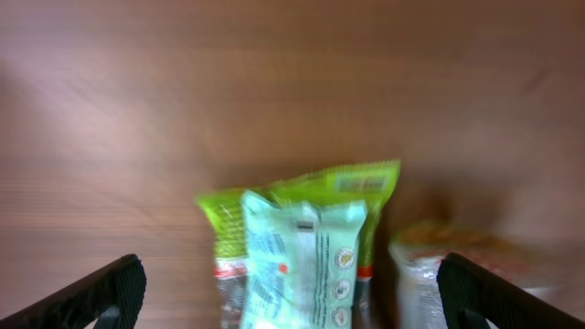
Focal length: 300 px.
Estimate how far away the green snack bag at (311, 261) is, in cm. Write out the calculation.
Real size ≈ 7.8 cm
Endpoints: (247, 260), (356, 262)
Apparent size = √((356 − 247)² + (262 − 260)²) = 109 px
Depth = focal length × real size ÷ apparent size = 300 × 7.8 ÷ 109 = 21.5 cm
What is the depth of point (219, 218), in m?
0.21
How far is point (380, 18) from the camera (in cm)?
23.5
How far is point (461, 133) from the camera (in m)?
0.25
